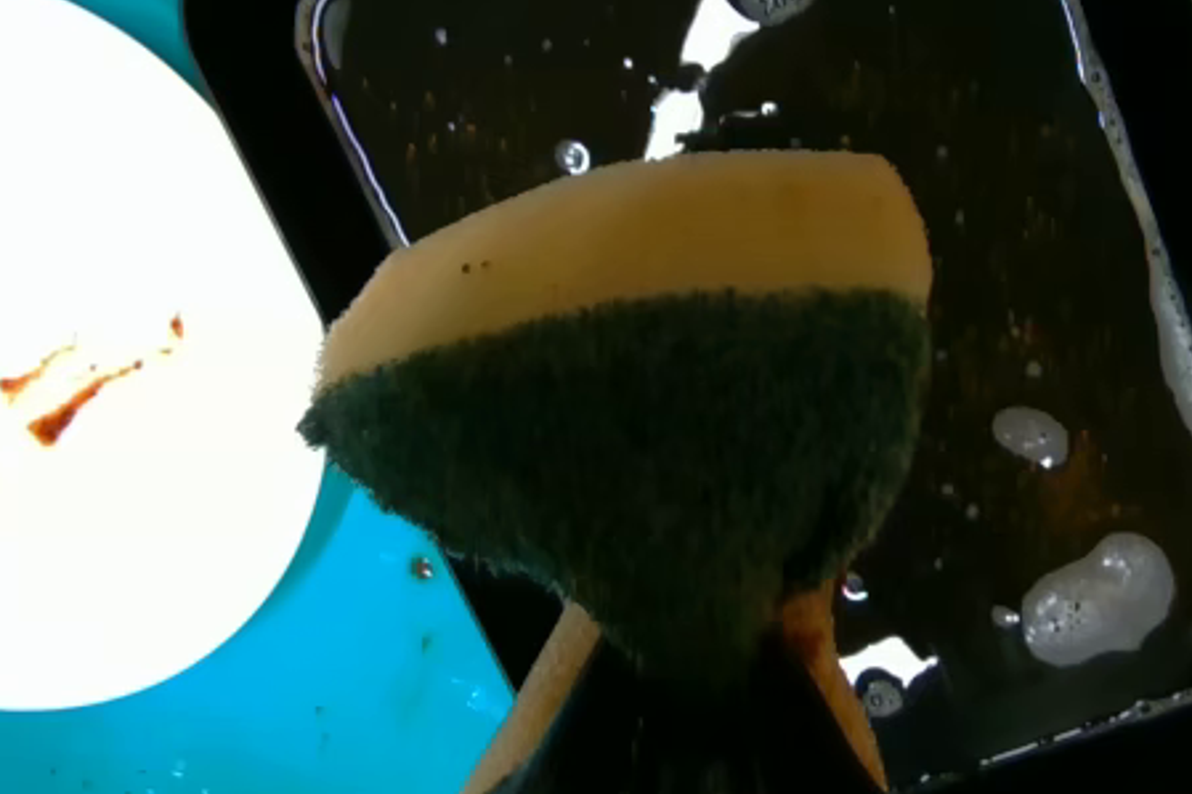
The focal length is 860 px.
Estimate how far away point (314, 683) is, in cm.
24.6
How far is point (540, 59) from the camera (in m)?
0.208
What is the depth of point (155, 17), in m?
0.211
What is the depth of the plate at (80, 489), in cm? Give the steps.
Actual span ≈ 17.6 cm
Opposite edges: (84, 11), (84, 702)
Span in pixels = 702 − 11 = 691 px
Distance = focal length × actual span / span in pixels = 860 × 17.6 / 691 = 21.9 cm
